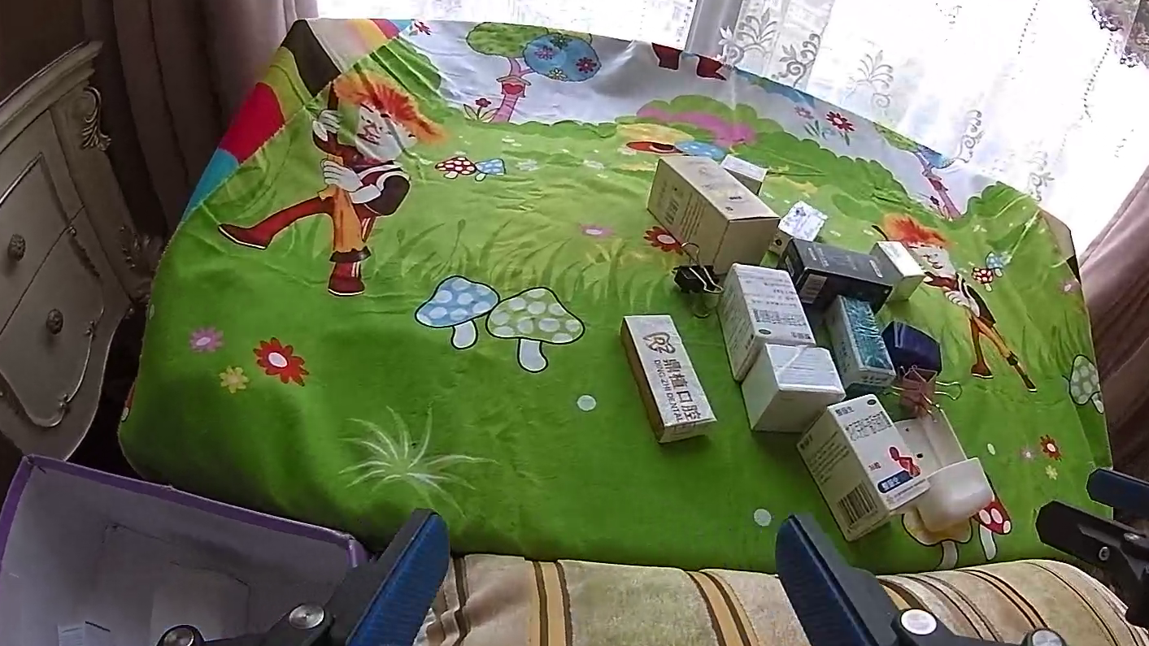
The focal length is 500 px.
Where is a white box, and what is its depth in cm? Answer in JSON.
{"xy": [788, 384], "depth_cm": 25.3}
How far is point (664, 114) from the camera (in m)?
0.549
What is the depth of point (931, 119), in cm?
60.9
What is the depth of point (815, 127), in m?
0.578
